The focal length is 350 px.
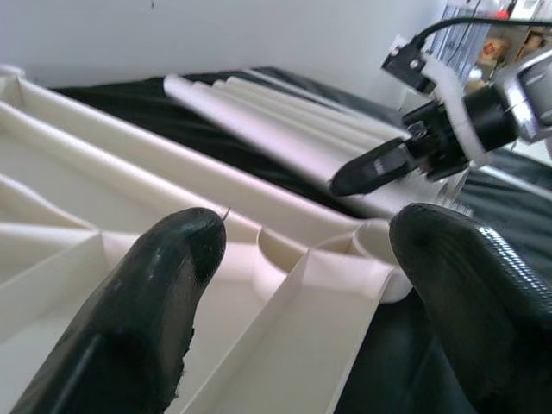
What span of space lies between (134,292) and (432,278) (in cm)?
6.4

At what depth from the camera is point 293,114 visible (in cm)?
50.5

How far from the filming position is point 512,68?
0.791ft

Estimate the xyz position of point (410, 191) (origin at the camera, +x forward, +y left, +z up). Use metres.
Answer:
(0.324, -0.122, 0.013)

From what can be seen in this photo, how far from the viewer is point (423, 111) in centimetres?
27.4

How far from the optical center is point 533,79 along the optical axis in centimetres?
23.4

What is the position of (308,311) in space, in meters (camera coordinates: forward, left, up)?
(0.207, -0.017, -0.063)

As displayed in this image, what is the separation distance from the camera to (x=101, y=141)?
0.358m

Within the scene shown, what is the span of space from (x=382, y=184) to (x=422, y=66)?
0.094 meters

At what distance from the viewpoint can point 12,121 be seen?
35.3 cm

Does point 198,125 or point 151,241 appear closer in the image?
point 151,241

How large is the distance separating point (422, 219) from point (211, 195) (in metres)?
0.248

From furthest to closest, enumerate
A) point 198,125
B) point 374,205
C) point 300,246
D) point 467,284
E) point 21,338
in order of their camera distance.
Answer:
point 198,125, point 374,205, point 300,246, point 21,338, point 467,284

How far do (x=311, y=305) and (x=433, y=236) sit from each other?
14.4cm

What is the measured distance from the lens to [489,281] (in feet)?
0.211

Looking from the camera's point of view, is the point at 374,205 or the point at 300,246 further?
the point at 374,205

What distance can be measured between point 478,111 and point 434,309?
22.4 centimetres

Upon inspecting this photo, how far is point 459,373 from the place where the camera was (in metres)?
0.073

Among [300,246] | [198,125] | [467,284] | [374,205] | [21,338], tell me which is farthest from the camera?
[198,125]

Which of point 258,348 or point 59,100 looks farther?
point 59,100

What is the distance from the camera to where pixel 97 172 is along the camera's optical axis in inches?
12.24

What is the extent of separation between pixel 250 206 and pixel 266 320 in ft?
0.385

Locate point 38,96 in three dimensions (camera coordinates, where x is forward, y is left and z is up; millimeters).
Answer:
(381, 264, 120)
